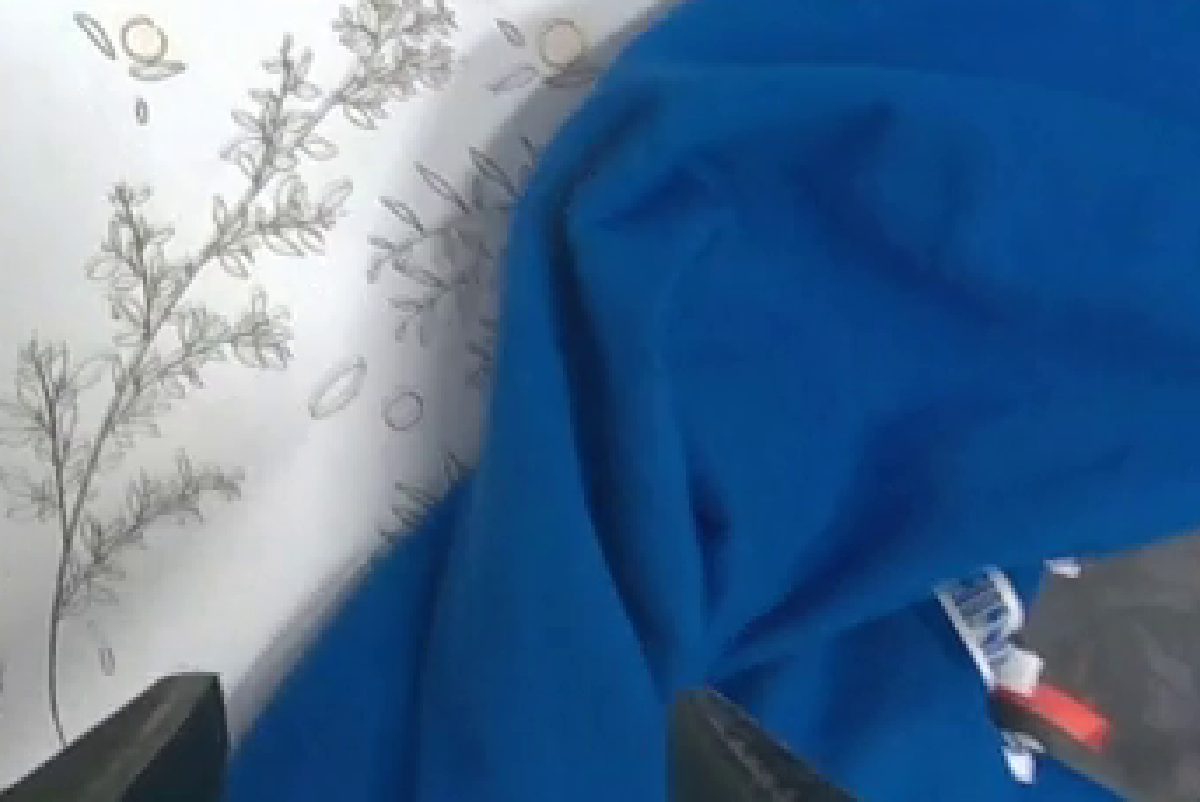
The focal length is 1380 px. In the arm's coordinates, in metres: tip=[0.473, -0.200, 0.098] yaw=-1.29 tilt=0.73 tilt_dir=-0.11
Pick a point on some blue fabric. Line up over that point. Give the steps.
Blue fabric: at (988, 236)
Going straight down, the gripper lands at: (290, 562)
Offset right in the image ≈ 0.100 m
Offset up in the image ≈ 0.052 m
Image right, in the arm's axes = (cos(yaw), sin(yaw)) = (cos(-1.29), sin(-1.29)) = (0.277, -0.961)
Image up, in the arm's axes = (-sin(yaw), cos(yaw)) = (0.961, 0.277)
Move = offset right × image right + offset up × image up = 0.100 × (0.277, -0.961) + 0.052 × (0.961, 0.277) = (0.078, -0.082) m
Target = tip + move = (0.473, -0.200) + (0.078, -0.082) = (0.551, -0.282) m
Length of the move = √(0.078² + (-0.082)²) = 0.113 m
Lined up before the move (within 0.02 m)? 0.113 ≥ 0.02, so no
